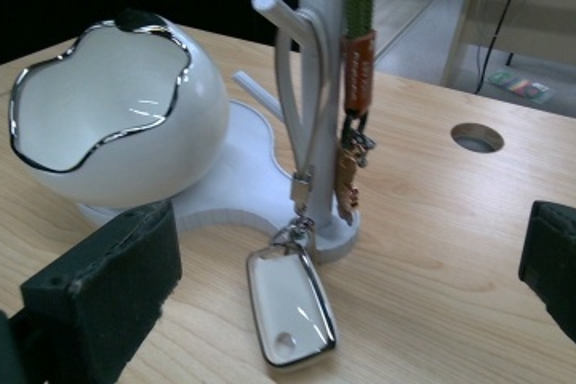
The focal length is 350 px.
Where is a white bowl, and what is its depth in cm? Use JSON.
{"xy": [117, 114], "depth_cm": 27.1}
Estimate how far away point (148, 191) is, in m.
0.207
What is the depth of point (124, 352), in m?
0.066
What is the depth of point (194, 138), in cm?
20.7
